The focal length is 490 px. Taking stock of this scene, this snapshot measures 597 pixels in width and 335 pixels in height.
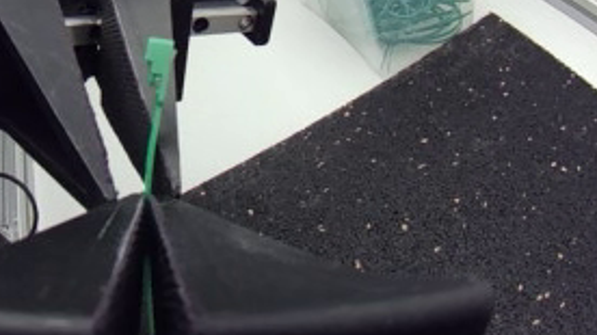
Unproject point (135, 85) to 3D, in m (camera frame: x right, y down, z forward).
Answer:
(-0.043, -0.021, 0.123)

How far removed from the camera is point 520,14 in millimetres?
543

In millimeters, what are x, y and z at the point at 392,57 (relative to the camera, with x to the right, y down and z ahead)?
(109, -118, 539)

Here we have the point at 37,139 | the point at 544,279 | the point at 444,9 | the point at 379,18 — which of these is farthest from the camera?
the point at 444,9

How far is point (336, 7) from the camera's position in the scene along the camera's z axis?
54.1 cm

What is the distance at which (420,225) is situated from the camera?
414 millimetres

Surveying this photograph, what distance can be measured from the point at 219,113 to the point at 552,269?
40.2 cm

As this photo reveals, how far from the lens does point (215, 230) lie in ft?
0.256

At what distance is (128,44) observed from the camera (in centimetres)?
12.6

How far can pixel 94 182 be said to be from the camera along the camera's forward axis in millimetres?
109

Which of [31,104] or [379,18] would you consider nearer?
[31,104]

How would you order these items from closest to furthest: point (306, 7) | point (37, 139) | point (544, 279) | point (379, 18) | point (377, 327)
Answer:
point (377, 327), point (37, 139), point (544, 279), point (379, 18), point (306, 7)

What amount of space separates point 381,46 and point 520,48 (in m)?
0.162

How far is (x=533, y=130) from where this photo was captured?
0.435 m

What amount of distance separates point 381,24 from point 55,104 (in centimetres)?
42.3

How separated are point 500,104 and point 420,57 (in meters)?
0.114

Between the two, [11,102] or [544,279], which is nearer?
[11,102]

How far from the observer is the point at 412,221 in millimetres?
418

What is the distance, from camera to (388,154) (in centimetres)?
46.6

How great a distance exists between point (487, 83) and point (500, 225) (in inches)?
6.35

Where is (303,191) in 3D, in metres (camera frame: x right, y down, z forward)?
(0.006, 0.022, 0.464)

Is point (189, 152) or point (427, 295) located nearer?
point (427, 295)

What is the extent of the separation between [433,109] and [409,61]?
0.256ft
